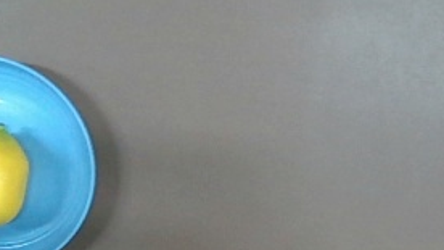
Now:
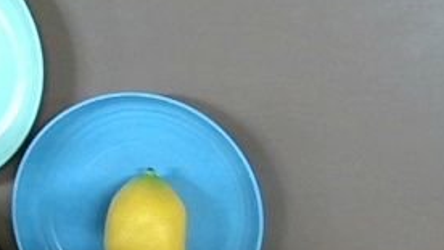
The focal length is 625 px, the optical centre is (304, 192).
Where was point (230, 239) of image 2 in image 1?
[66, 197]
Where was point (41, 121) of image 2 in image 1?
out of view
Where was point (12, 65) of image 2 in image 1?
out of view
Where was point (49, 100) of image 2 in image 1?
out of view
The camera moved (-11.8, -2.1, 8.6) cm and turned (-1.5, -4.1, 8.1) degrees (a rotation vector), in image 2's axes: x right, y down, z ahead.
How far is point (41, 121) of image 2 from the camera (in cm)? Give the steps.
In image 1: out of view, so can't triangulate
Depth by eye ~ 49.7 cm
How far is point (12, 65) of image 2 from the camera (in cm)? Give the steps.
In image 1: out of view, so can't triangulate
Depth by eye ~ 48.2 cm
